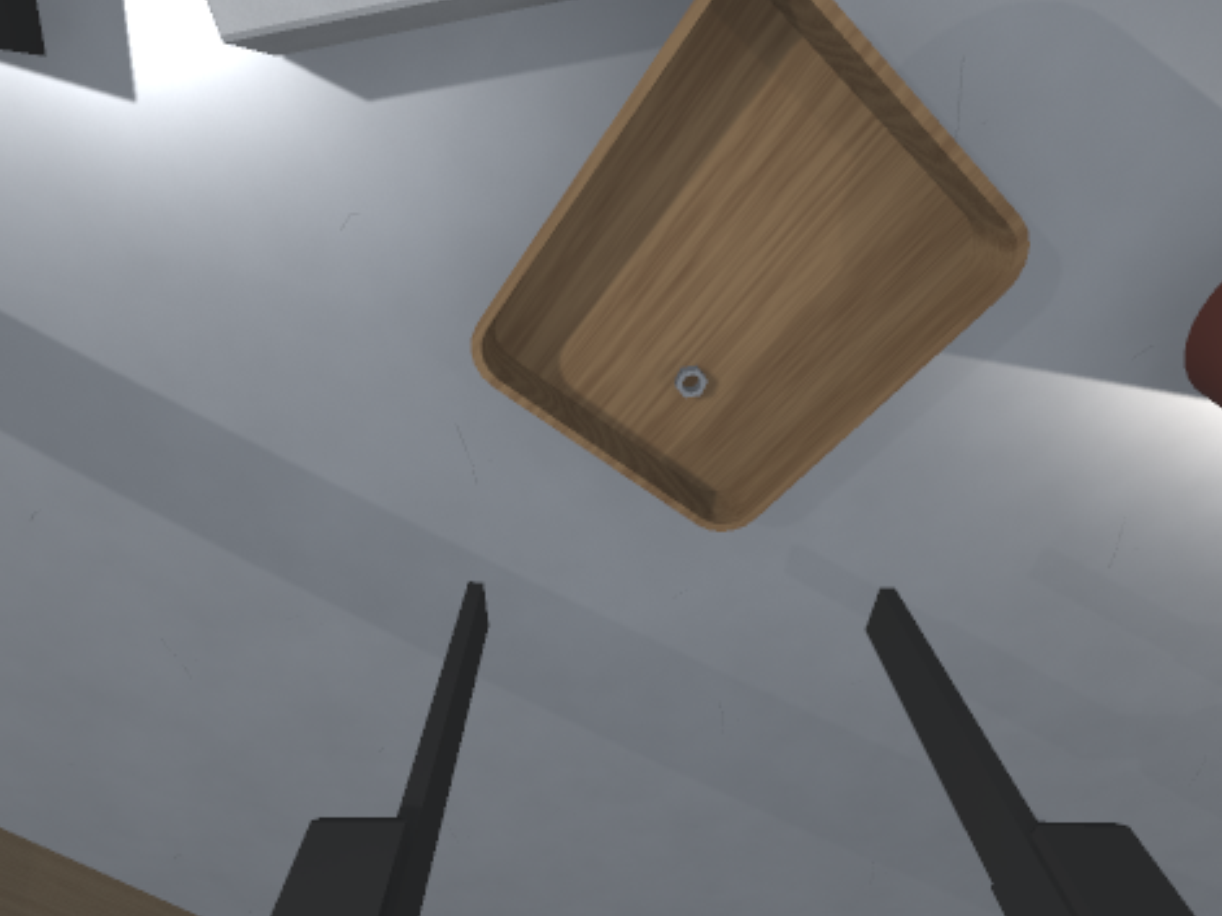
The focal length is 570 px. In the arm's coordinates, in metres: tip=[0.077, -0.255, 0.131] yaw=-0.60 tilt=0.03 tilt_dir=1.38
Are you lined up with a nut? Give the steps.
Nut: at (691, 390)
Where the gripper would land: (655, 426)
Error right in the picture ≈ 0.011 m
Error up in the picture ≈ 0.016 m
Picture right, in the arm's axes = (cos(yaw), sin(yaw)) = (cos(-0.60), sin(-0.60)) = (0.825, -0.565)
Picture up, in the arm's axes = (-sin(yaw), cos(yaw)) = (0.565, 0.825)
Move = error right · picture right + error up · picture up = 0.011 · (0.825, -0.565) + 0.016 · (0.565, 0.825) = (0.018, 0.007) m
New position = tip + move = (0.077, -0.255) + (0.018, 0.007) = (0.095, -0.248) m
Length of the move = √(0.018² + 0.007²) = 0.019 m
Lined up (within 0.02 m)? 0.019 < 0.02, so yes
